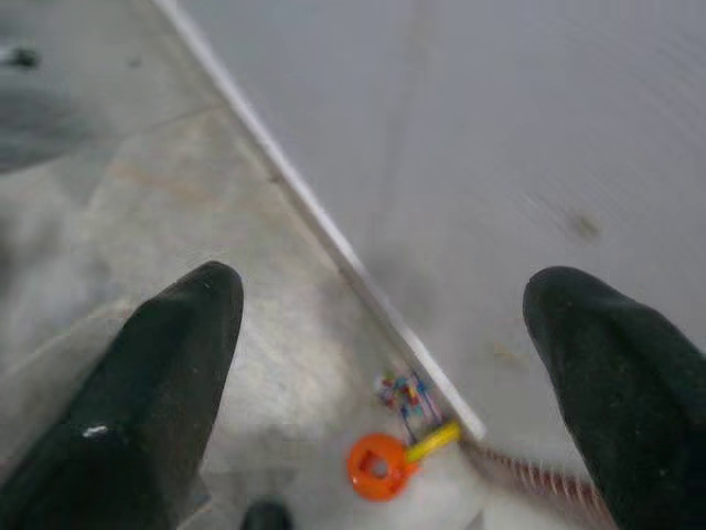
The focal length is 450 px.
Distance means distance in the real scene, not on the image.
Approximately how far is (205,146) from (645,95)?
737mm

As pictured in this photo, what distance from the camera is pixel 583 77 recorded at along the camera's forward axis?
0.186 meters

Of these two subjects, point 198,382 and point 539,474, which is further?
point 539,474

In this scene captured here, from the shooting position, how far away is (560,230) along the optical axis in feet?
0.814

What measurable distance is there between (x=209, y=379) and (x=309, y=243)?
25.59 inches

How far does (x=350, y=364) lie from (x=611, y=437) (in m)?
0.617

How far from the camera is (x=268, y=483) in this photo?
2.038ft

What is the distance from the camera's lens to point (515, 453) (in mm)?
477

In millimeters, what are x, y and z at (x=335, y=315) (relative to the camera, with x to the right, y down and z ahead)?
(-24, 84, 695)

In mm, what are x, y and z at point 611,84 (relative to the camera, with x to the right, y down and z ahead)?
(105, -71, 177)

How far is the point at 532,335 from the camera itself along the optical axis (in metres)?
0.102

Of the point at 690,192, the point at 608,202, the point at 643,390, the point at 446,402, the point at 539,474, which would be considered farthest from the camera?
the point at 446,402

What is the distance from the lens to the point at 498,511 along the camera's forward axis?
618 mm

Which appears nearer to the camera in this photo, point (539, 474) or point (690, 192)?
point (690, 192)

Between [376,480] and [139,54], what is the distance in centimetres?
85.3

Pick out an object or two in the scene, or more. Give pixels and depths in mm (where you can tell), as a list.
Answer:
- orange ring tag (375, 464)
- keys (406, 392): 653 mm

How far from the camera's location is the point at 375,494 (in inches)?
24.02

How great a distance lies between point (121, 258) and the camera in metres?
0.714
